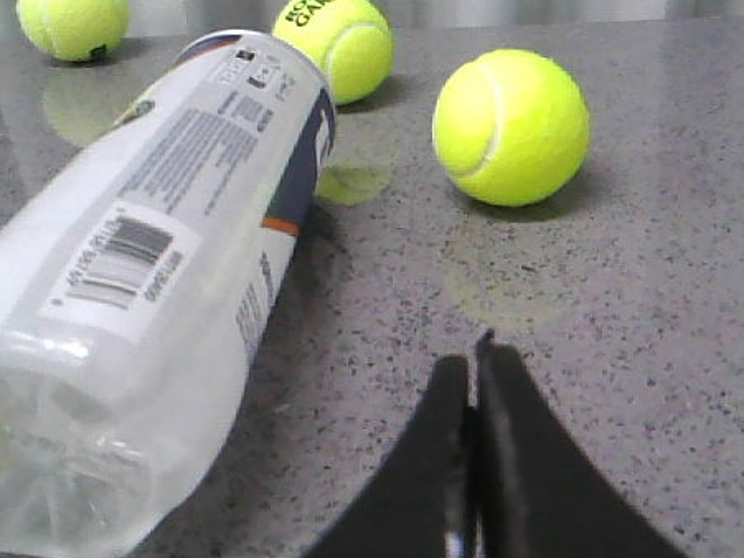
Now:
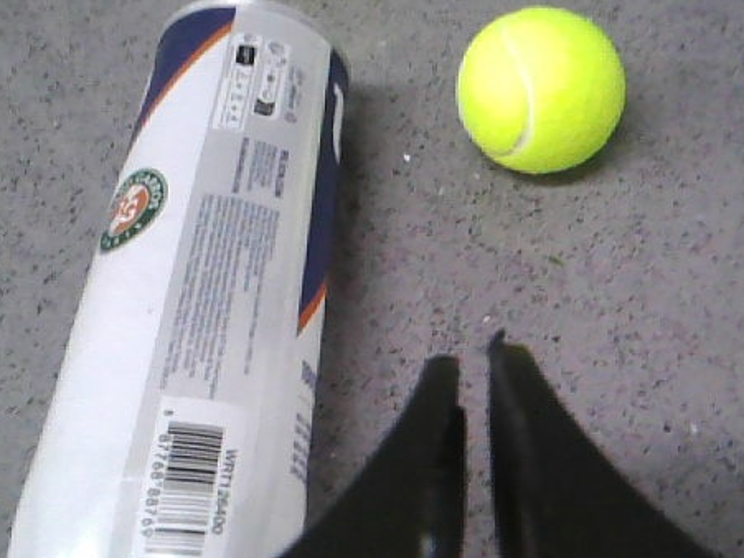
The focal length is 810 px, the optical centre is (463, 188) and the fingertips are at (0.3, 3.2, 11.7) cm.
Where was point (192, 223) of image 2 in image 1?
[174, 120]
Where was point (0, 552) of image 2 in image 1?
out of view
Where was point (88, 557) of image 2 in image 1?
[3, 290]
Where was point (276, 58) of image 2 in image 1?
[271, 64]
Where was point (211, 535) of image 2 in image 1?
[143, 299]
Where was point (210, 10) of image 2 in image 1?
[219, 36]
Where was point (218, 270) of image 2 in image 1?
[193, 147]
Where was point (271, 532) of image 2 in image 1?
[206, 343]
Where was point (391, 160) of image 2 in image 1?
[368, 209]
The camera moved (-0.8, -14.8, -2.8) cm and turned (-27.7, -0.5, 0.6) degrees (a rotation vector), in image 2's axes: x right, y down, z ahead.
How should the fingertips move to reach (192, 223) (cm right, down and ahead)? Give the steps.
Match in image 1: (174, 120)
Lens distortion: small
With the camera's turn undone = (174, 120) rotated by (27.7, 0.5, -0.6) degrees = (128, -323)
Disparity in y = -323 - 223 = -546 px
Pixels from centre = -323 - 188 = -511 px
Depth = (focal length × move down - pixels from centre × move ahead) / disparity = (810 × (-14.8) - (-511) × (-2.8)) / (-546) = (-11988 - 1430.8) / (-546) = -13418.8 / (-546) = 24.6 cm
Right of the camera = (x - centre x) × depth / focal length = (192 - 463) × 24.6 / 810 = -8.2 cm
Down from the camera = (y - centre y) × depth / focal length = (223 - 188) × 24.6 / 810 = 1.1 cm
From the fingertips = (right, down, depth) - fingertips = (-8.2, 1.1, 24.6) - (0.3, 3.2, 11.7) = (-8.5, -2.1, 12.9) cm
Is that point where the fingertips would close? no
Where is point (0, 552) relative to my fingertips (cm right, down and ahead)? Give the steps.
Match in image 1: out of view, so can't triangulate
Depth ≈ 26.1 cm
Right of the camera ≈ -14.7 cm
Down from the camera ≈ 11.6 cm
From the fingertips = (right, down, depth) - fingertips = (-14.7, 11.6, 26.1) - (0.3, 3.2, 11.7) = (-15.0, 8.4, 14.4) cm
Is that point where the fingertips would close? no
